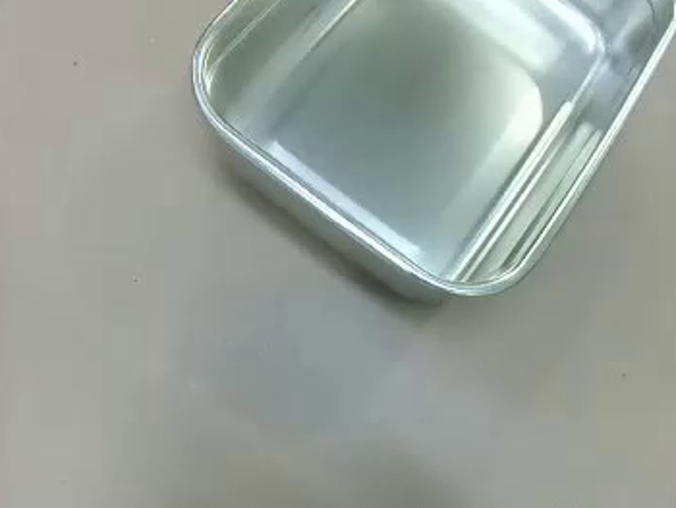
Q: From where this photo was taken, how far away is the point at x=398, y=18?
A: roughly 11.5 in
Q: which one closer to camera, the point at x=559, y=149 or the point at x=350, y=503?
A: the point at x=350, y=503
Q: The point at x=375, y=43 — depth?
A: roughly 11.3 in
Q: Under 7 in from the camera, the point at x=232, y=244? (yes/no)
A: no
Q: Along the viewing direction, how far away is the point at x=387, y=277?
A: roughly 9.6 in
